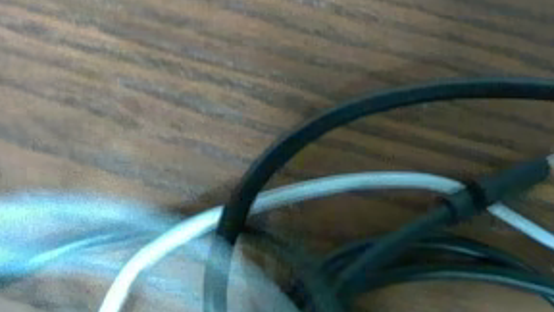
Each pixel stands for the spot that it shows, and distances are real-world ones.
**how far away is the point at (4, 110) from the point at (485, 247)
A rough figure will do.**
0.11 m

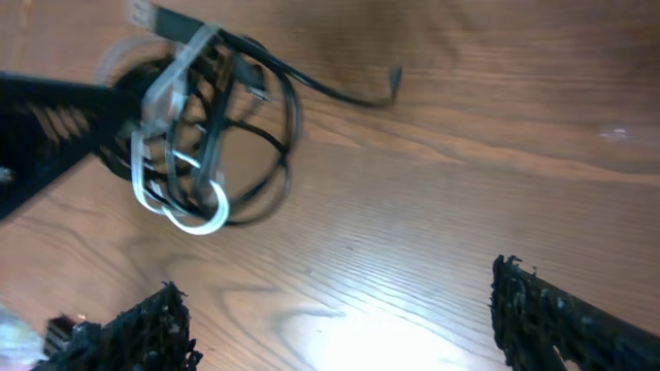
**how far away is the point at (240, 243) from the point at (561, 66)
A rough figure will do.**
0.39 m

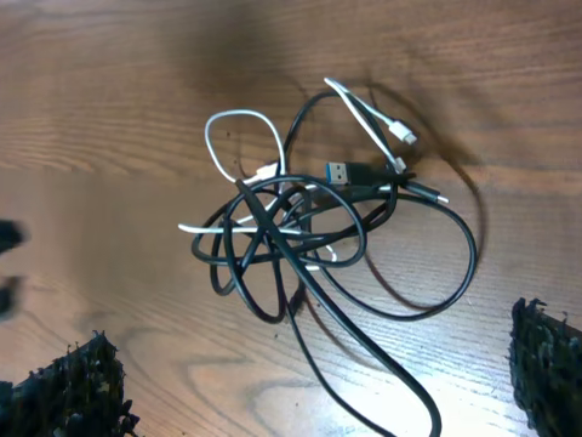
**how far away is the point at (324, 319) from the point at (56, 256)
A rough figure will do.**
0.45 m

